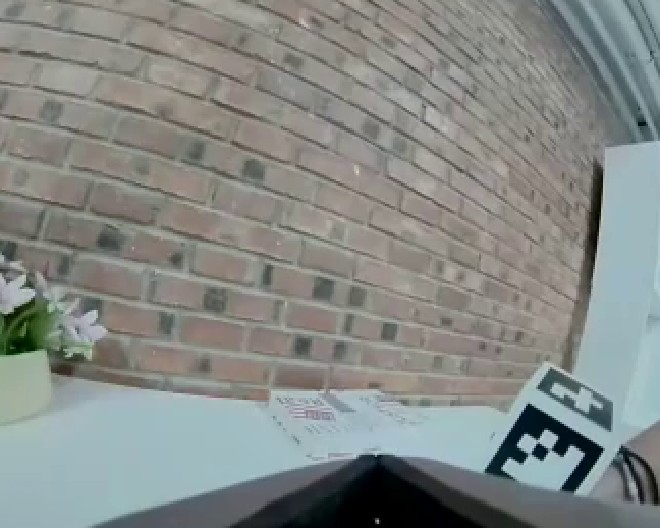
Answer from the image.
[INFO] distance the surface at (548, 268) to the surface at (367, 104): 0.852 meters
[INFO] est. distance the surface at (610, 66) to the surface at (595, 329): 1.513 meters
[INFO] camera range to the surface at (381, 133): 0.650 meters
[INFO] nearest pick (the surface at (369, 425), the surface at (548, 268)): the surface at (369, 425)
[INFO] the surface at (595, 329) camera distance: 0.928 meters
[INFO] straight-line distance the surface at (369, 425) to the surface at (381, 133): 0.583 meters
